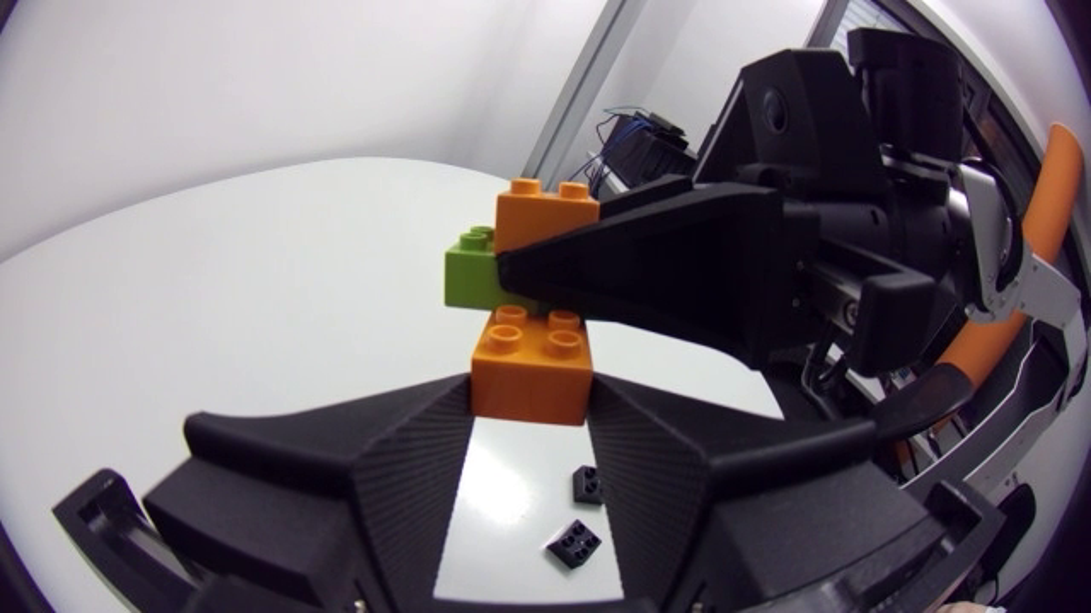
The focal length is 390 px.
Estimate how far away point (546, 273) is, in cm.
10.9
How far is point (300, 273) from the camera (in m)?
0.392
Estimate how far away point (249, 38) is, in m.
0.355
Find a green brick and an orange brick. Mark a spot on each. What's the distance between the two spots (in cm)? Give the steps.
Green brick: pixel (471, 280), depth ≈ 12.0 cm
Orange brick: pixel (532, 351), depth ≈ 9.8 cm
Gap in the image plane ≈ 2.6 cm
Depth gap = 12.0 - 9.8 = 2.2 cm
Distance = √(gap in the image plane² + depth gap²) = √(2.6² + 2.2²) = 3.4 cm
